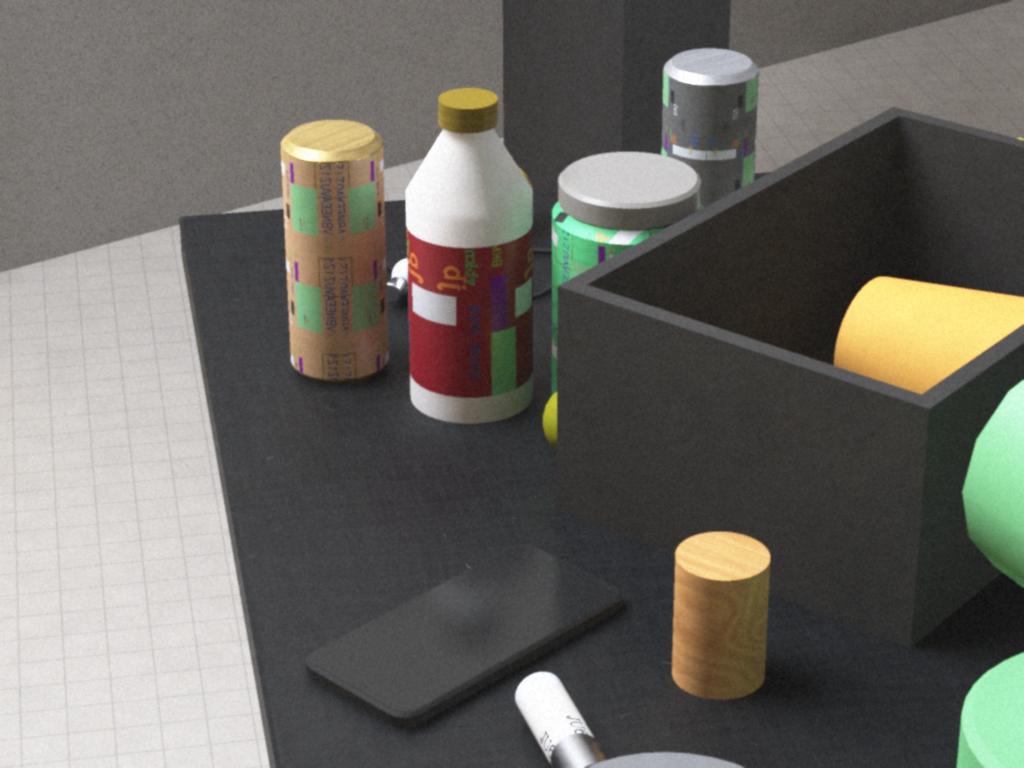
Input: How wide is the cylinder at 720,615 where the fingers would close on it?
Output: ~0.04 metres.
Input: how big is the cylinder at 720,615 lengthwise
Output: ~0.07 metres.
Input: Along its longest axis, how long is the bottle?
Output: ~0.17 metres.
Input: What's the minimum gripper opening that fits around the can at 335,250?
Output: ~0.05 metres.
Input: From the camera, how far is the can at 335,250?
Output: ~1.33 metres.
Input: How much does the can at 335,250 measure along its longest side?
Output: ~0.14 metres.
